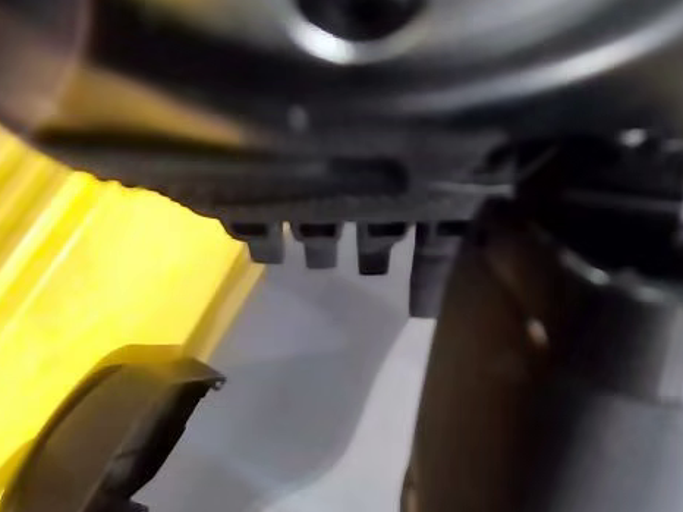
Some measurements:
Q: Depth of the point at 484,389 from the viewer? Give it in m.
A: 0.051 metres or so.
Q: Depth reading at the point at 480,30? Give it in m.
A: The camera is 0.045 metres from the point at 480,30.
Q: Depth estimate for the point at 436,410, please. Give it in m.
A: 0.060 metres.
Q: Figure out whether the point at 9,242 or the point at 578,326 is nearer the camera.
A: Pretty sure it's the point at 578,326.
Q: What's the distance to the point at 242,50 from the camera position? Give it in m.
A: 0.048 metres from the camera.
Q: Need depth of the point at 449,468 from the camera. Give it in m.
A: I'd estimate 0.055 metres.
